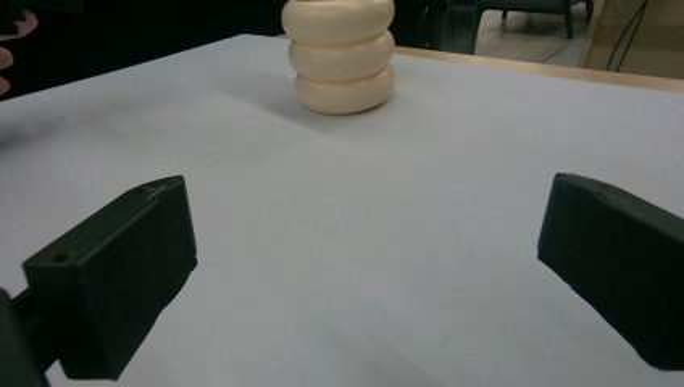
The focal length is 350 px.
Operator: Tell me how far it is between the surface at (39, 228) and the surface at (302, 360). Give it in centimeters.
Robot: 22.0 cm
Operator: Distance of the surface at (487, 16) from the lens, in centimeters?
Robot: 357.6 cm
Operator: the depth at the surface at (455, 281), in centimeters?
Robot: 17.1 cm
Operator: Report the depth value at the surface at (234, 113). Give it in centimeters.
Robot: 37.0 cm
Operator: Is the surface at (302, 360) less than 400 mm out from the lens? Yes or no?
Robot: Yes
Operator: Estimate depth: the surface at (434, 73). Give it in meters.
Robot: 0.411 m
